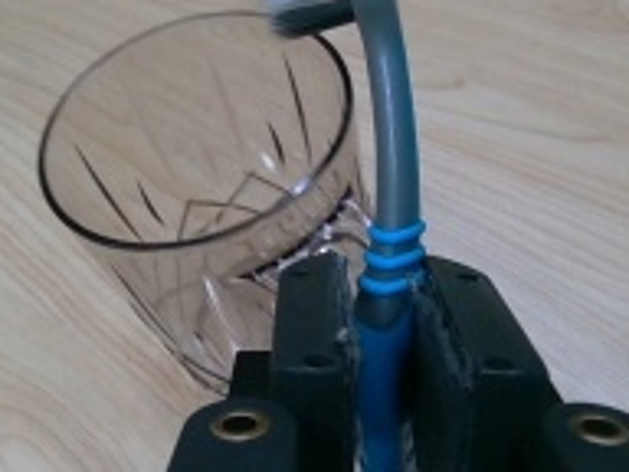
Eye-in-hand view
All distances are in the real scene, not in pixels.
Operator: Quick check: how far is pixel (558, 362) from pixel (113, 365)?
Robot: ~15.3 cm
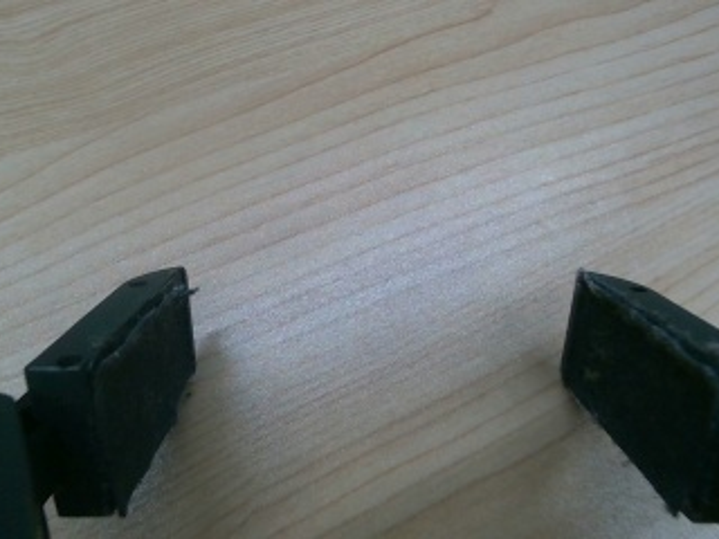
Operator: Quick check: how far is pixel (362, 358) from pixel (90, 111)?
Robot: ~10.5 cm
